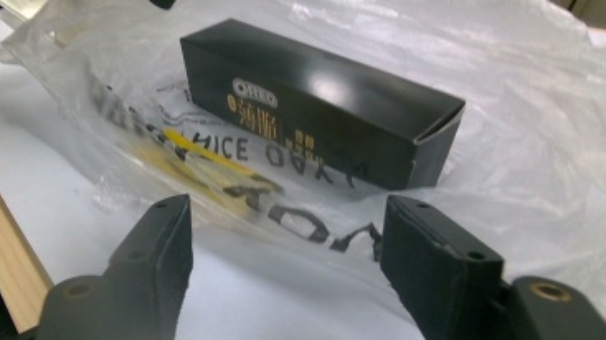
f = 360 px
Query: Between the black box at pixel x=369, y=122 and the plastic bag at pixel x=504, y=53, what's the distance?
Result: around 238 mm
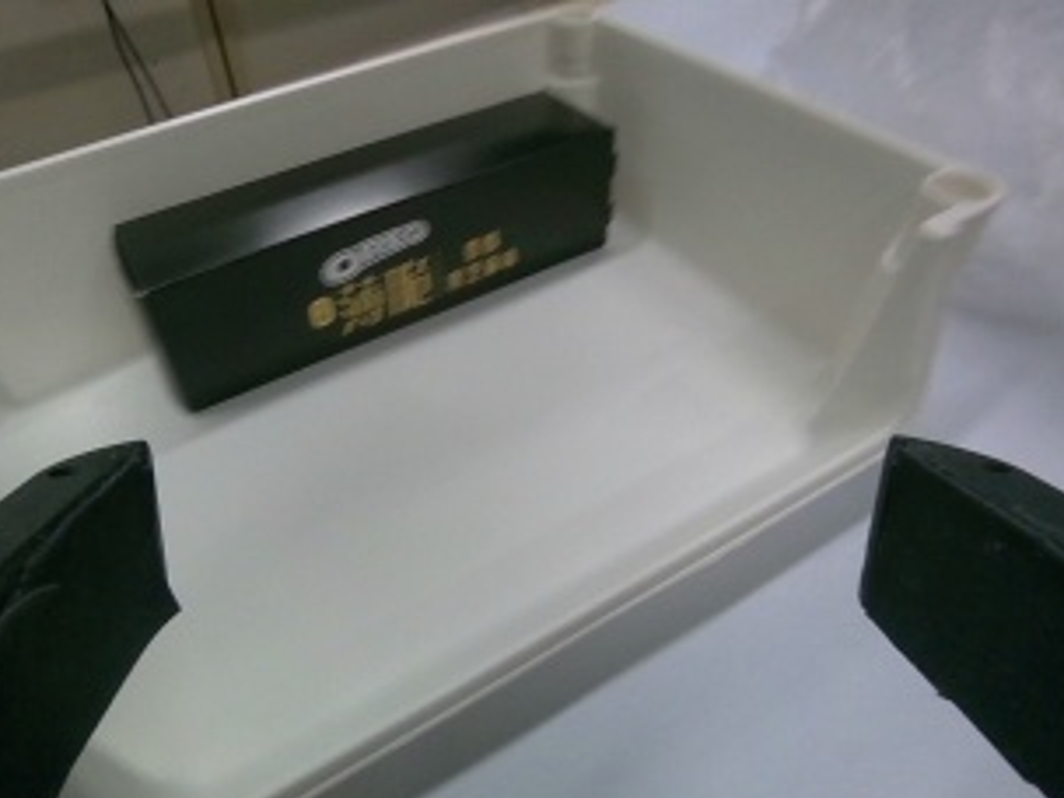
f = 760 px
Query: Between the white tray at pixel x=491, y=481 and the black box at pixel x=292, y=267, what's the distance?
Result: around 100 mm
